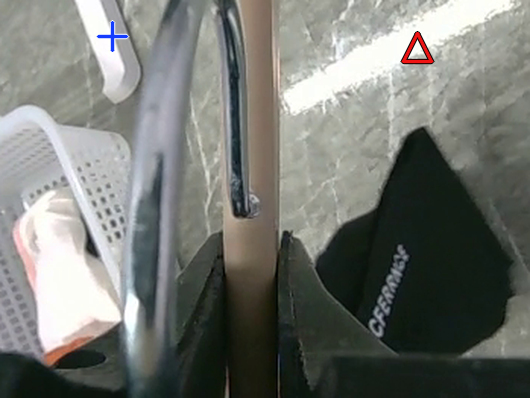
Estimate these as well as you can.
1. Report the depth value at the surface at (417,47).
I'd say 40.2 centimetres.
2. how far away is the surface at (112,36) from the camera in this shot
Around 52.4 centimetres.
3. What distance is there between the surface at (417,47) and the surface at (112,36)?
About 27.0 centimetres.
